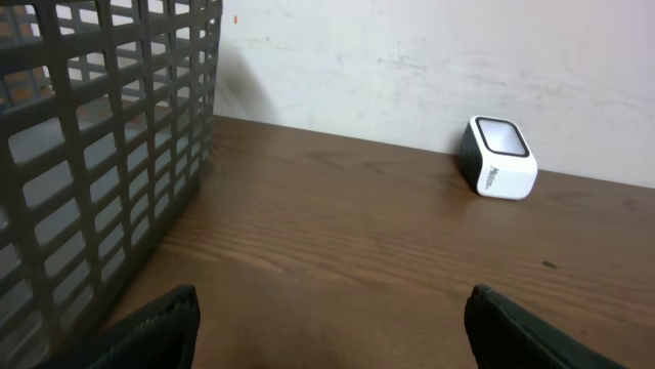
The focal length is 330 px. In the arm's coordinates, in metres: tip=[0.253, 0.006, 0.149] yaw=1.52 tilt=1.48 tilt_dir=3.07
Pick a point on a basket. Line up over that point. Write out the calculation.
Basket: at (93, 154)
Going straight down, the gripper lands: below the picture
Error right in the picture ≈ -0.127 m
Error up in the picture ≈ 0.101 m
Picture right, in the arm's axes = (cos(yaw), sin(yaw)) = (cos(1.52), sin(1.52)) = (0.051, 0.999)
Picture up, in the arm's axes = (-sin(yaw), cos(yaw)) = (-0.999, 0.051)
Move = error right × picture right + error up × picture up = -0.127 × (0.051, 0.999) + 0.101 × (-0.999, 0.051) = (-0.107, -0.122) m
Target = tip + move = (0.253, 0.006) + (-0.107, -0.122) = (0.146, -0.116) m
Distance to move = √((-0.107)² + (-0.122)²) = 0.162 m
Already lined up (within 0.02 m)? 0.162 ≥ 0.02, so no
